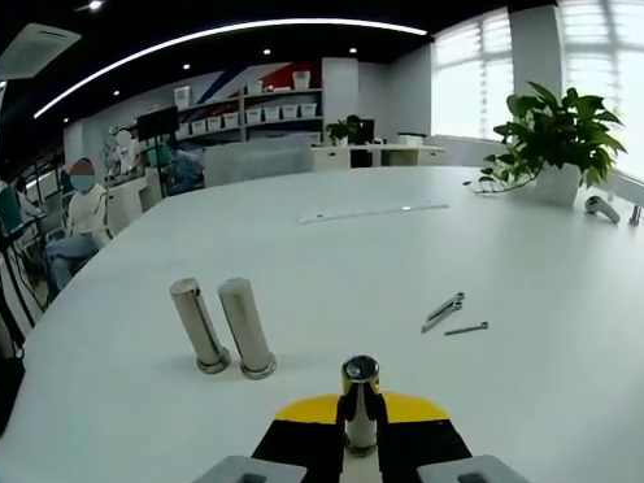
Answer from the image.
1. Under 0.3m from the camera, pixel (536, 157)? Return a boolean.
false
2. How far is pixel (501, 384) from pixel (261, 191)? Measure in m.
roughly 0.720m
3. Measure how far pixel (316, 382) and pixel (509, 92) are from each other. Measure in m.
roughly 3.350m
